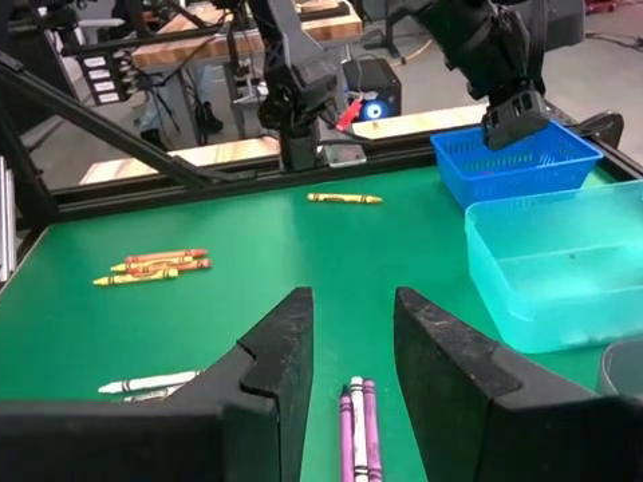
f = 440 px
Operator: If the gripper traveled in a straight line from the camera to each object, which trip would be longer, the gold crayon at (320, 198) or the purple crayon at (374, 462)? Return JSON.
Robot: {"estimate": "the gold crayon"}
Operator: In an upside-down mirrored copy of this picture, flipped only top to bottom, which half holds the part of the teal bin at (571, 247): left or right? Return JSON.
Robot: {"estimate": "right"}
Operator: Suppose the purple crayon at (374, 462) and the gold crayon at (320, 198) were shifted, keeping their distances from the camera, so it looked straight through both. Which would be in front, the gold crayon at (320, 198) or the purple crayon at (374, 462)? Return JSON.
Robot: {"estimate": "the purple crayon"}
